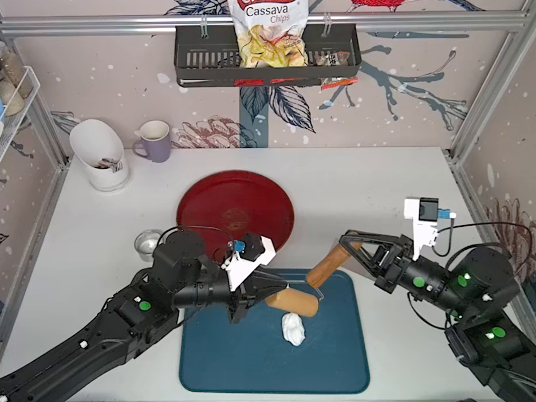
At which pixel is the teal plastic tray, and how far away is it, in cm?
(307, 333), 87.7 cm
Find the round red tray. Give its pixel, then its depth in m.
(221, 208), 1.112 m
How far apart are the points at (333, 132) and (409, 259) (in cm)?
70.7
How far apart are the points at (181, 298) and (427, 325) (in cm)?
37.4
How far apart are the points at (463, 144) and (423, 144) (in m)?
0.110
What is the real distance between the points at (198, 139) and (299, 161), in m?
0.307
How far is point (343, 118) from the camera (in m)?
1.212
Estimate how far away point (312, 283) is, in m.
0.695
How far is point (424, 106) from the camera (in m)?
1.190
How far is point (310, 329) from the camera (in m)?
0.888
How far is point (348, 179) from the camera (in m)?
1.183
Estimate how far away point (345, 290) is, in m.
0.949
